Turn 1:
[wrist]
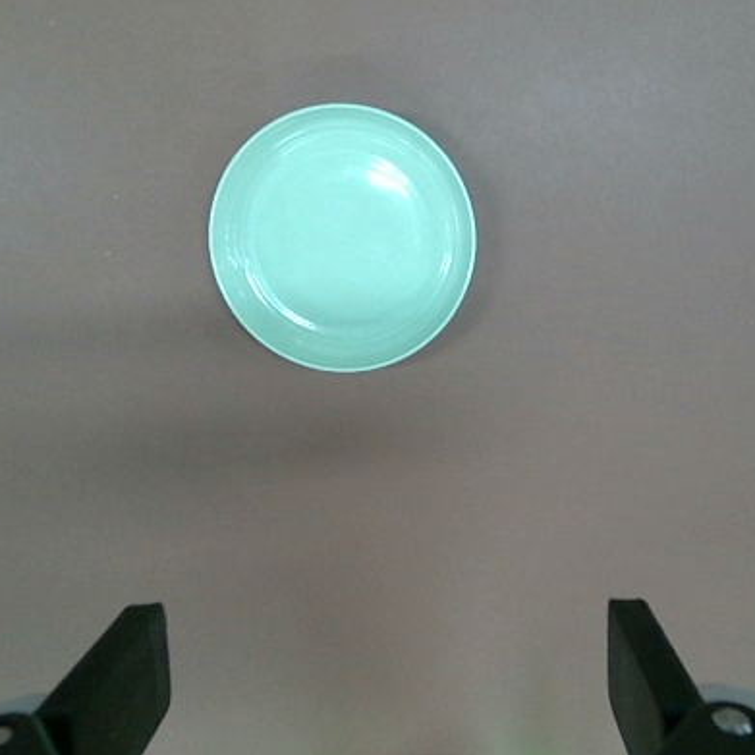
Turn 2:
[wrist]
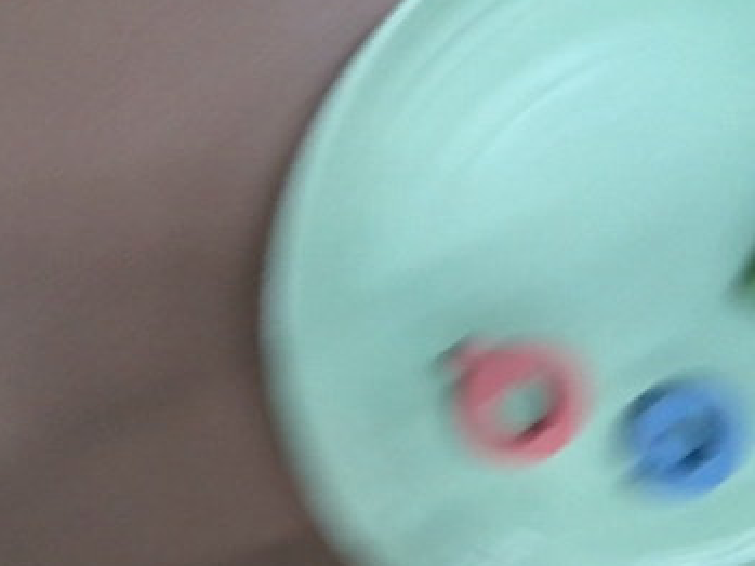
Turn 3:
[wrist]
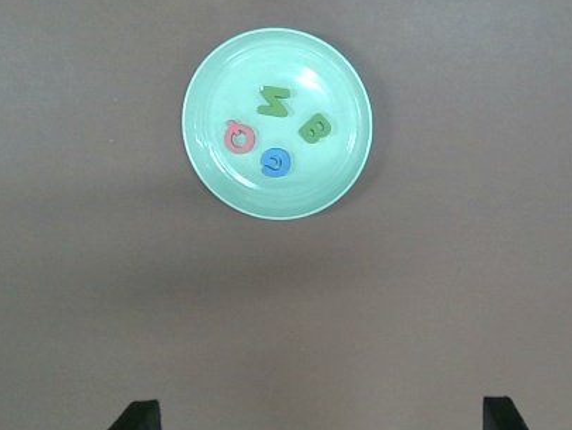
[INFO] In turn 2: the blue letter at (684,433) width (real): 3.4 cm
